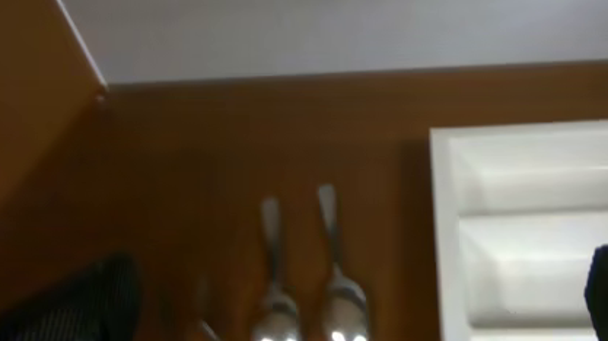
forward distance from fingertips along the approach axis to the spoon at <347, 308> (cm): 21.2
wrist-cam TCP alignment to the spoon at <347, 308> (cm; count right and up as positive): (-1.7, -25.6)
